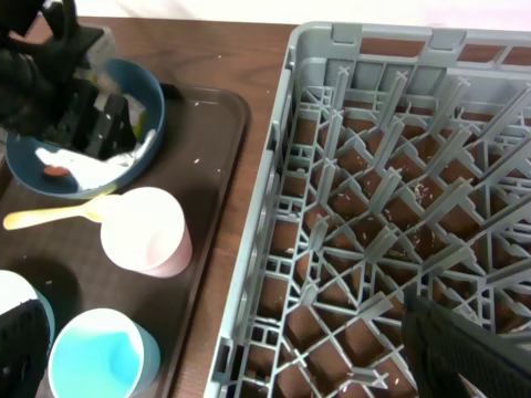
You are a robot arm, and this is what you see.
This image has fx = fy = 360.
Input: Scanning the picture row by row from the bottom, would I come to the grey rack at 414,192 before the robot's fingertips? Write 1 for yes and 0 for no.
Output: 0
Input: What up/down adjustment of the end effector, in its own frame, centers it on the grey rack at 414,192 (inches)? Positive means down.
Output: 3.1
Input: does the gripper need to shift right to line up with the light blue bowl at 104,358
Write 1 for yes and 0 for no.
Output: 0
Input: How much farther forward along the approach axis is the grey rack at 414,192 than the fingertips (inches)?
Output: 10.5
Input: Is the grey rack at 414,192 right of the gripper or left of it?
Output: right
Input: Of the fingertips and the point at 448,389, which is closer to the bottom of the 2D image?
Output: the point at 448,389
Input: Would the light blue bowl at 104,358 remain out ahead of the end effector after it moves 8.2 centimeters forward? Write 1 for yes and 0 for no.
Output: 1
